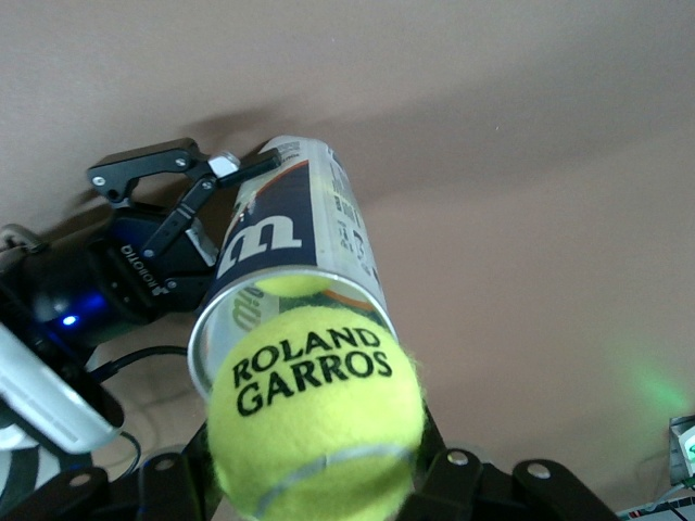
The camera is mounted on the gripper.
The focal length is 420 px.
**What's the depth of the point at x=165, y=477 in this frame?**
4.1 inches.

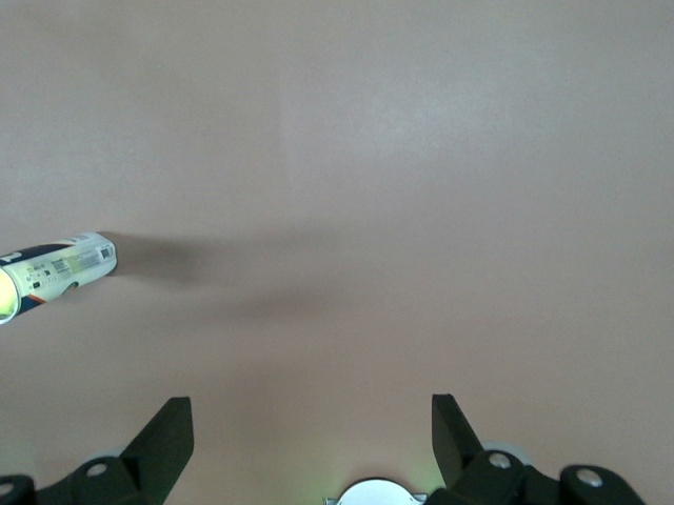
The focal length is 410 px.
**What's the depth of the can at x=62, y=268 in this frame?**
20.2 inches.

